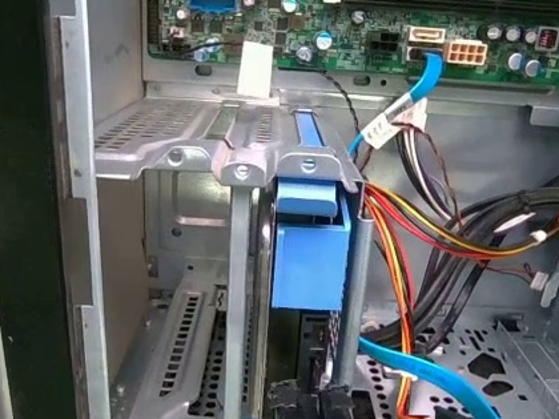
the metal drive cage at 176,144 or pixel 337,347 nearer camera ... the metal drive cage at 176,144
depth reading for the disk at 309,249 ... 6 inches
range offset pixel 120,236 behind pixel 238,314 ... 3 inches
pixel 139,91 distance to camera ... 11 inches
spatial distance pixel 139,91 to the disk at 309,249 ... 6 inches
